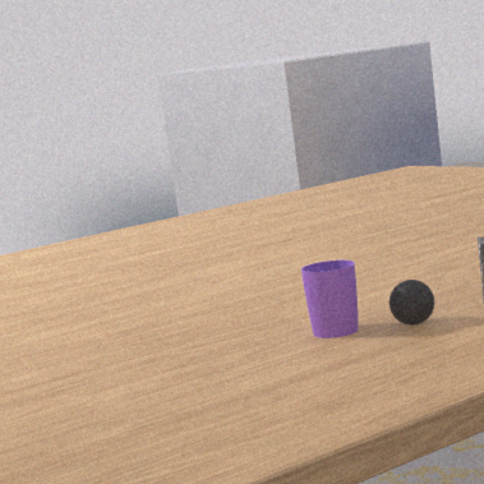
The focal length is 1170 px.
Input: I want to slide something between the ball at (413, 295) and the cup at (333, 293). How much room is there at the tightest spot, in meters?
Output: 0.030 m
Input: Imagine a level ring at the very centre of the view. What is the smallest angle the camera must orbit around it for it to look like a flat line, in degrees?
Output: 9°
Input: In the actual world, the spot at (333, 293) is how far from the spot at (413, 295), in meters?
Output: 0.073 m
